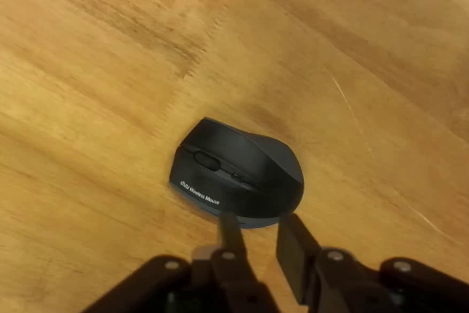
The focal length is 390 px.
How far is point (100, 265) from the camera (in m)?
0.294
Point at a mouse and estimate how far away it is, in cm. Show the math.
Location: (235, 173)
Edges: (174, 156), (302, 196)
Size in pixels = sqrt((302 - 174)^2 + (196 - 156)^2) = 134 px
Physical size: about 9.8 cm
Depth = focal length * physical size / size in pixels = 390 * 9.8 / 134 = 28.5 cm
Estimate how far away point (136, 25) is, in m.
0.262
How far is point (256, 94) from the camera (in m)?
0.288
